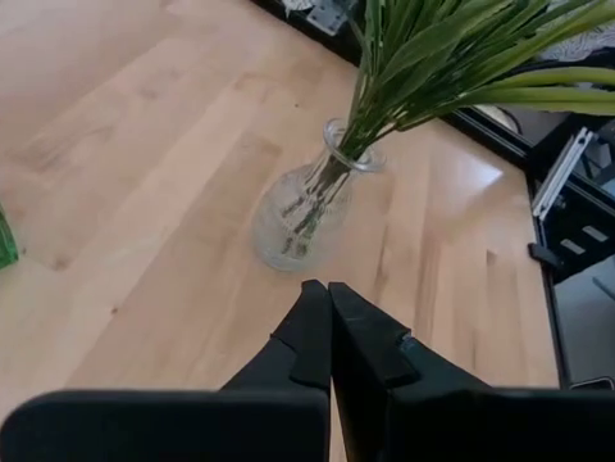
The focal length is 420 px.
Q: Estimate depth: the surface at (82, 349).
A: The distance from the camera to the surface at (82, 349) is 10.3 inches.
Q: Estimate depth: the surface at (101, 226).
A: The distance from the camera to the surface at (101, 226) is 12.4 inches.
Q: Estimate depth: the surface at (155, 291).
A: The distance from the camera to the surface at (155, 291) is 12.0 inches.
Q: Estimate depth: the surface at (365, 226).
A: The distance from the camera to the surface at (365, 226) is 18.0 inches.
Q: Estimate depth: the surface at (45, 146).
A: The distance from the camera to the surface at (45, 146) is 13.1 inches.
